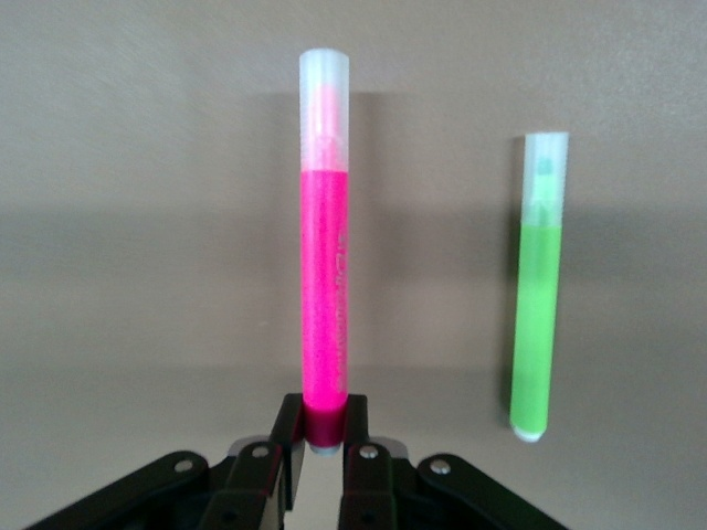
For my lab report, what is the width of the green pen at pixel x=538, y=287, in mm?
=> 16 millimeters
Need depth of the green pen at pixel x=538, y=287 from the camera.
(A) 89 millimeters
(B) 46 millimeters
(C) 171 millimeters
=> (C) 171 millimeters
